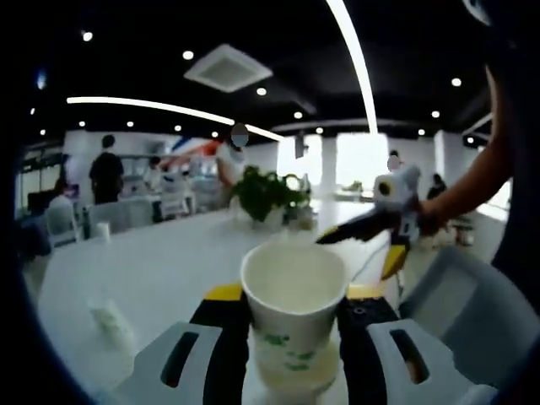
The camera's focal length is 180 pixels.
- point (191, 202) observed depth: 258 centimeters
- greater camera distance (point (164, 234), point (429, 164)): Point (429, 164)
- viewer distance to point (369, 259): 52 centimeters
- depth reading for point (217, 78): 183 centimeters
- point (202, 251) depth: 56 centimeters
